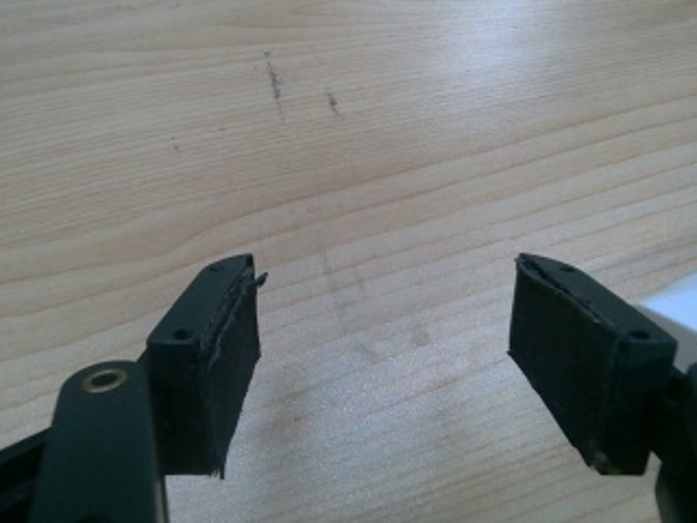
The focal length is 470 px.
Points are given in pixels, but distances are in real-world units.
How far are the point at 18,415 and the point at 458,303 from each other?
0.134 m

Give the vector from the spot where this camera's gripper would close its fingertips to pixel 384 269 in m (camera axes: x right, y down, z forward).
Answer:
(0.005, -0.005, 0.042)

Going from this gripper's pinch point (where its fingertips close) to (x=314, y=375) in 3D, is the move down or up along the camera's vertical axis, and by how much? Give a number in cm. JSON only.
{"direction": "down", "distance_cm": 2.6}

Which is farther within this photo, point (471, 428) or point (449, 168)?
point (449, 168)

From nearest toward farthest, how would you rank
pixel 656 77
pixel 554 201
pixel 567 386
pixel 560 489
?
pixel 567 386, pixel 560 489, pixel 554 201, pixel 656 77

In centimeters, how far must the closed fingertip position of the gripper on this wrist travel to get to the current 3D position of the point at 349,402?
3.9

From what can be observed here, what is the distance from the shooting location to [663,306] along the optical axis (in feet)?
0.375

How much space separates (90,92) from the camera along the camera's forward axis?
195 millimetres

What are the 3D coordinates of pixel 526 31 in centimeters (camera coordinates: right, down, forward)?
(8.0, -10.3, 21.3)

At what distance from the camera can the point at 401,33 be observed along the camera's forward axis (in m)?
0.213

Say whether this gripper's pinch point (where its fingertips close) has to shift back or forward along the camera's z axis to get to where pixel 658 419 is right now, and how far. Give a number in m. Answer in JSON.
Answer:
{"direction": "back", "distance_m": 0.043}

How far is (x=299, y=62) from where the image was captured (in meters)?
0.204

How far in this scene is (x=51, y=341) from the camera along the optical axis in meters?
0.143

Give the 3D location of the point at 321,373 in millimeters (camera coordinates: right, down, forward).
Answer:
(-8, 33, 139)

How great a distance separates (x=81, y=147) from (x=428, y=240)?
13.8 cm

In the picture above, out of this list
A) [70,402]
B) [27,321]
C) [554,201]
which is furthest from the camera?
[554,201]

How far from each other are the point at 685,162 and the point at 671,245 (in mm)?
39

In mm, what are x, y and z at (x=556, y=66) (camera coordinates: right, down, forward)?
(88, -83, 203)

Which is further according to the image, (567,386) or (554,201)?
(554,201)

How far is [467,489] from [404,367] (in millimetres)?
36

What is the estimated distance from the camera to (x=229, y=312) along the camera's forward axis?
0.273ft

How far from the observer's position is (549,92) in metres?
0.195

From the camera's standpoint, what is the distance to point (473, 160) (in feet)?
0.584

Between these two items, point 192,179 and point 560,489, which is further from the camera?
point 192,179

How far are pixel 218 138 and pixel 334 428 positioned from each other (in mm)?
117

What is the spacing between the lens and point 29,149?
180 mm

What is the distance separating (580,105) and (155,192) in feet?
0.555
